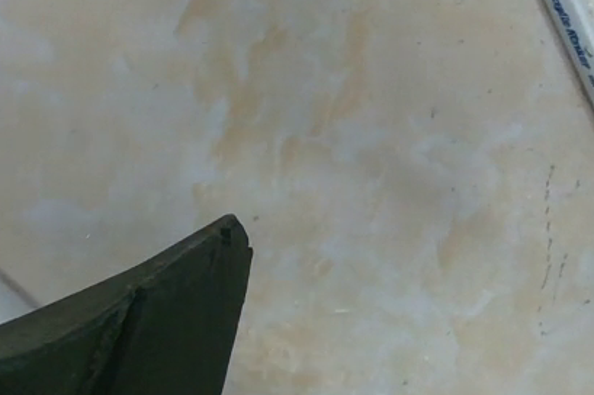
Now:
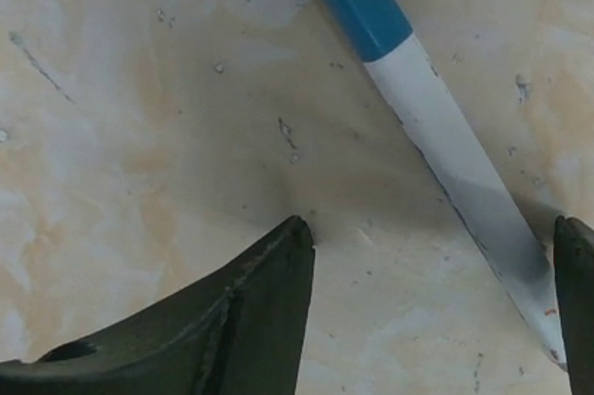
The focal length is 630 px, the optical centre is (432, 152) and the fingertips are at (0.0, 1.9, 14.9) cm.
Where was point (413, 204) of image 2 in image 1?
[525, 44]
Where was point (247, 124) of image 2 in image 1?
out of view
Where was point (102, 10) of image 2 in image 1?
out of view
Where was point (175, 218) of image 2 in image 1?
[369, 34]
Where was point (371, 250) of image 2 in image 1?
[493, 74]
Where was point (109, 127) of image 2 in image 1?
out of view
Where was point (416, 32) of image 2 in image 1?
out of view
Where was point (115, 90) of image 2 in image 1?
out of view
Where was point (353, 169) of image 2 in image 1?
[493, 13]
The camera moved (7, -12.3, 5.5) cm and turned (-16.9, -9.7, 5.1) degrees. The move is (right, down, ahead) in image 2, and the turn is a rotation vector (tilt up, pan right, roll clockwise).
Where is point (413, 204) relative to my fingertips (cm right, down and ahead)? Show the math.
Match in image 1: (525, 44)
Lens distortion: small
With the camera's turn undone = (525, 44) rotated by (16.9, 9.7, -5.1) degrees = (634, -188)
Shift in y = -188 - 204 = -392 px
Pixels from centre = -188 - 152 = -340 px
Depth = (focal length * move down - pixels from centre * move ahead) / shift = (630 * (-12.3) - (-340) * 5.5) / (-392) = (-7749 - (-1870)) / (-392) = -5879 / (-392) = 15.0 cm
Right of the camera = (x - centre x) * depth / focal length = (413 - 432) * 15.0 / 630 = -0.5 cm
Down from the camera = (y - centre y) * depth / focal length = (204 - 152) * 15.0 / 630 = 1.2 cm
Offset = (right, down, depth) - fingertips = (-0.5, 1.2, 15.0) - (0.0, 1.9, 14.9) = (-0.5, -0.7, 0.1) cm
Between the fingers? maybe
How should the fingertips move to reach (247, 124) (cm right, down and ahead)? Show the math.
Match in image 1: out of view, so can't triangulate
Depth by eye ≈ 14.2 cm
Right of the camera = (x - centre x) * depth / focal length = (247 - 432) * 14.2 / 630 = -4.2 cm
Down from the camera = (y - centre y) * depth / focal length = (124 - 152) * 14.2 / 630 = -0.6 cm
Offset = (right, down, depth) - fingertips = (-4.2, -0.6, 14.2) - (0.0, 1.9, 14.9) = (-4.2, -2.5, -0.7) cm
Between the fingers? no
